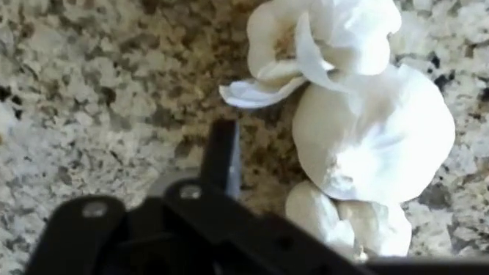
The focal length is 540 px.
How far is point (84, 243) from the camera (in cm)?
9.7
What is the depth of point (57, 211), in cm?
10.8
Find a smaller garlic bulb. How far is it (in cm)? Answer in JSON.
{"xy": [310, 207], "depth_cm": 21.1}
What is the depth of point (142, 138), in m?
0.24
